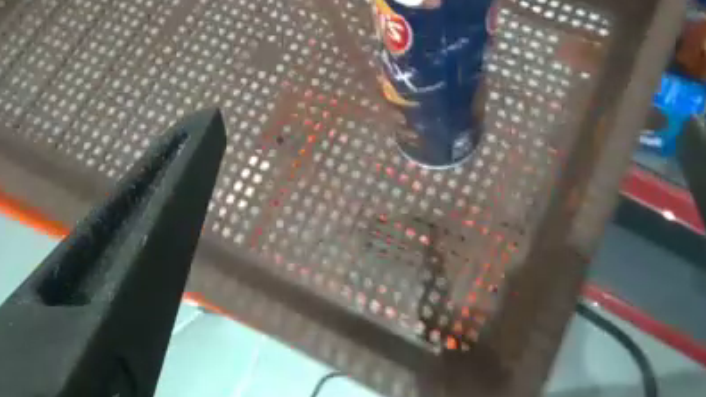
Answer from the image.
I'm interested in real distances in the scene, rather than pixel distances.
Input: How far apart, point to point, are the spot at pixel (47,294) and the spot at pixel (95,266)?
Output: 0.8 centimetres
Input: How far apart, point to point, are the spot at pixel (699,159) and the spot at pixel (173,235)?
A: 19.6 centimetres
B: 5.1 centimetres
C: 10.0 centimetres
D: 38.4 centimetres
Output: C
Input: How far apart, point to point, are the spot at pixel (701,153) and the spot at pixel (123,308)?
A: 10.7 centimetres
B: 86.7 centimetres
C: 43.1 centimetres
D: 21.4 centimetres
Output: A
